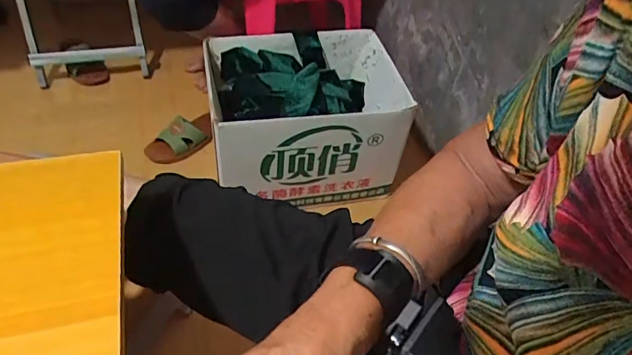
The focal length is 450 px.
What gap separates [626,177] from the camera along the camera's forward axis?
21.0 centimetres

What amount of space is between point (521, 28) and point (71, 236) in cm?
71.9

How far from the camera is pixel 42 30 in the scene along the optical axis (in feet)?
3.736

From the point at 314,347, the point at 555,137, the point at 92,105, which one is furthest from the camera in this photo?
the point at 92,105

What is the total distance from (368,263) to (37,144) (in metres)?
1.030

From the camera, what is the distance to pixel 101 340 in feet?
0.979

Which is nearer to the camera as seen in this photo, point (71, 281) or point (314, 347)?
point (314, 347)

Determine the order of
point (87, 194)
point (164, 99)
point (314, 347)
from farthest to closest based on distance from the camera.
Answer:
point (164, 99)
point (87, 194)
point (314, 347)

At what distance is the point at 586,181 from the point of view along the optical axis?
0.787ft

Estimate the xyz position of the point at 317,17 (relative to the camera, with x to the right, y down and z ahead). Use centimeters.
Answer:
(0.3, -36.2, 102.0)

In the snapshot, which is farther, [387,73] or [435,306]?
[387,73]

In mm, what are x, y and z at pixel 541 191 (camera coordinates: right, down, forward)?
(140, 9, 280)

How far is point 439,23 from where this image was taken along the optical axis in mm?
961

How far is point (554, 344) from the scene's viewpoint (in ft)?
0.787

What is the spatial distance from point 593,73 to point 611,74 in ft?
0.054

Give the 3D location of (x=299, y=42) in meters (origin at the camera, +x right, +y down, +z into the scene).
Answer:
(-0.034, -0.286, 0.956)

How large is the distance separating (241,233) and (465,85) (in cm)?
63.7

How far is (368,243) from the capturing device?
315mm

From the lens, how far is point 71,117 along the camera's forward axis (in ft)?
3.595

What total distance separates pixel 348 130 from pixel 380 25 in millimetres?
459

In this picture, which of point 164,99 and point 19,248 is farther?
point 164,99

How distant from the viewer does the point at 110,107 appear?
1144 mm

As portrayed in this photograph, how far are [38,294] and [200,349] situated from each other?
1.651 ft
